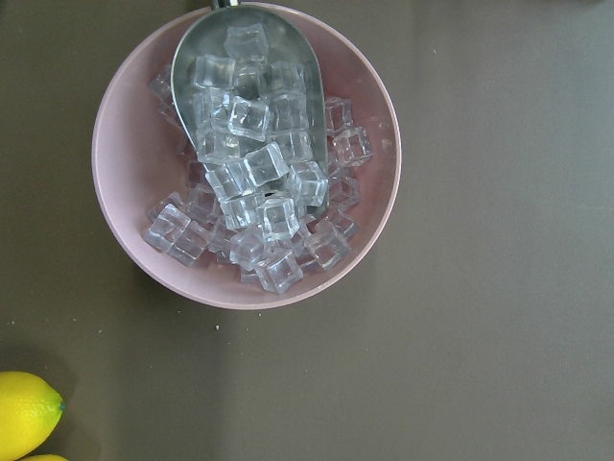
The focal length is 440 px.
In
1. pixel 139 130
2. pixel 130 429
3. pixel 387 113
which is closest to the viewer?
pixel 387 113

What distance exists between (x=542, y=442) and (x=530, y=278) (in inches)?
5.67

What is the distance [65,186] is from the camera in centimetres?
38.0

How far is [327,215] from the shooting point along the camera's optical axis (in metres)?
0.319

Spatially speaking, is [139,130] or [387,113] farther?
[139,130]

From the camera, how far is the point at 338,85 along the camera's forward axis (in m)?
0.333

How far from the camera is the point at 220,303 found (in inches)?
11.16

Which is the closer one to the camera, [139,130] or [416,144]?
[139,130]

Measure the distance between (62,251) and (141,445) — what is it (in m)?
0.178

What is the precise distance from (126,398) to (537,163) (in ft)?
1.350

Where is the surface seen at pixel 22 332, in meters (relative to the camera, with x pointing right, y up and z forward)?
(-0.242, -0.088, 0.375)

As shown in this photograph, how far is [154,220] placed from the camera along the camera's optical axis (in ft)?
1.028

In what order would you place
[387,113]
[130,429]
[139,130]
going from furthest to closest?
[130,429] → [139,130] → [387,113]

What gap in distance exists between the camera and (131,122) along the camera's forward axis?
0.314m

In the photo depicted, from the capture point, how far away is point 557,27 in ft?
1.306

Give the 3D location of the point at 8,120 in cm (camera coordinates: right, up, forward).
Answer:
(-25.8, 9.3, 38.0)

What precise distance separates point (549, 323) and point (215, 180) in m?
0.312

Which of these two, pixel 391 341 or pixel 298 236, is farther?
pixel 391 341

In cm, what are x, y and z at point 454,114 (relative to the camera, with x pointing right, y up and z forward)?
(12.9, 10.1, 39.3)

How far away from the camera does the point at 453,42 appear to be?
395mm

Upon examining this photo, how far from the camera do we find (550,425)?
38.8cm

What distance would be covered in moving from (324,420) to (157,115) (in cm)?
28.5

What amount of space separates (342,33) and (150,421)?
1.230 feet
